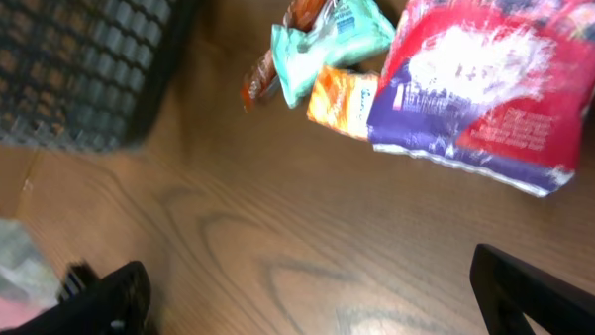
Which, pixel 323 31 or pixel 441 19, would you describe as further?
pixel 323 31

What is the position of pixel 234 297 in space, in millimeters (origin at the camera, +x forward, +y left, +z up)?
(347, 68, -140)

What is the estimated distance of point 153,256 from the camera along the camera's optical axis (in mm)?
434

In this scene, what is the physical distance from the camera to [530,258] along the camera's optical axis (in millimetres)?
215

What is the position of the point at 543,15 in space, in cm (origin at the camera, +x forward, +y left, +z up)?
(18.8, -14.7, 9.1)

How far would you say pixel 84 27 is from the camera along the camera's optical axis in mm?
381

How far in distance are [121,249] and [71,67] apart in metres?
0.260

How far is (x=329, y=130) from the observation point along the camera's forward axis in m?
0.323

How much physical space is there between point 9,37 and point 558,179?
0.491 m

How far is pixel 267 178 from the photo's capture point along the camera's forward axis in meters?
0.353

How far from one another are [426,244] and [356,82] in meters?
0.143

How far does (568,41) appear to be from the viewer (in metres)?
0.178

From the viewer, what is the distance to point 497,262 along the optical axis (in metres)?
0.082

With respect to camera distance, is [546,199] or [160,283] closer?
[546,199]

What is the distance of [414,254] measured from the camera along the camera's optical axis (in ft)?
0.841

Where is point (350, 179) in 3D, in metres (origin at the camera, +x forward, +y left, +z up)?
(0.299, -0.050, -0.011)

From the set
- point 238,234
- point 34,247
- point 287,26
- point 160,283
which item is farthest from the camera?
point 34,247

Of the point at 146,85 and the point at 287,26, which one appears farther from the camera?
the point at 146,85

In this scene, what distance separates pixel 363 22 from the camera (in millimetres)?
287

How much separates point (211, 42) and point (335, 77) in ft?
0.834

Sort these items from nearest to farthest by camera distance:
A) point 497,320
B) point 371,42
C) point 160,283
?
point 497,320
point 371,42
point 160,283

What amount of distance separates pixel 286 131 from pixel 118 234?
0.329 meters
